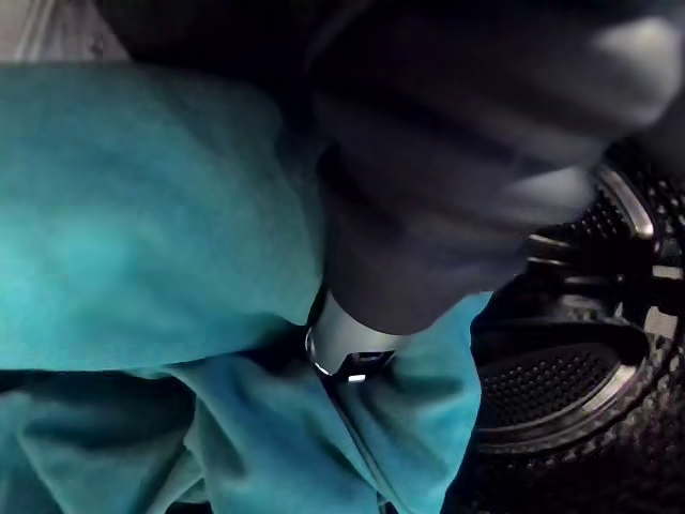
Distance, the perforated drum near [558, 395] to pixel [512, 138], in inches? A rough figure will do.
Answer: 22 inches
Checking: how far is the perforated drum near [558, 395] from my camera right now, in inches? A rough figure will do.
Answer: 19 inches
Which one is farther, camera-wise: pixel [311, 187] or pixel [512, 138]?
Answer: pixel [311, 187]
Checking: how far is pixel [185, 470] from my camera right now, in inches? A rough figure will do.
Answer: 4 inches
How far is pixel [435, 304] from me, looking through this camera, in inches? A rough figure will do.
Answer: 3 inches
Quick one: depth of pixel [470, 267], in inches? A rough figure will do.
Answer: 3 inches
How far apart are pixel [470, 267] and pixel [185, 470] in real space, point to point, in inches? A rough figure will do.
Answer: 4 inches
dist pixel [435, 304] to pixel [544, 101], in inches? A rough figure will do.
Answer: 2 inches
